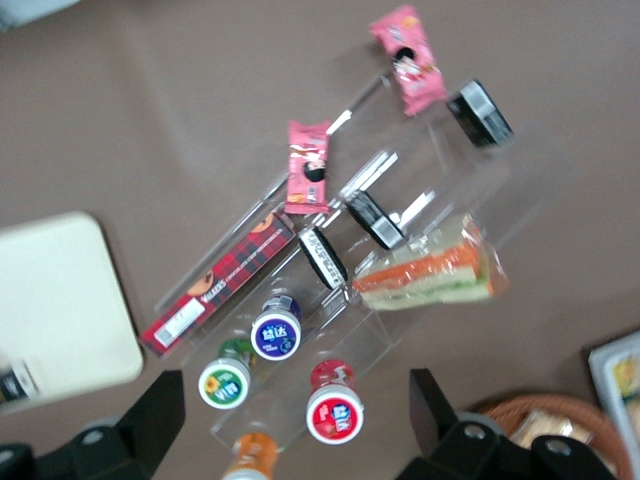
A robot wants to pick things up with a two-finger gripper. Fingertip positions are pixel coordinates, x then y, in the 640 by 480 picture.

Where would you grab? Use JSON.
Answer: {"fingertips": [[279, 186], [335, 154]]}

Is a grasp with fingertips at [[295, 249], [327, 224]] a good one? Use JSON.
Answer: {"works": true}

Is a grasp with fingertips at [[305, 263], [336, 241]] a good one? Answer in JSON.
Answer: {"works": true}

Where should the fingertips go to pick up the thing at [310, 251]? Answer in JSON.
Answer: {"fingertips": [[303, 265], [340, 242]]}

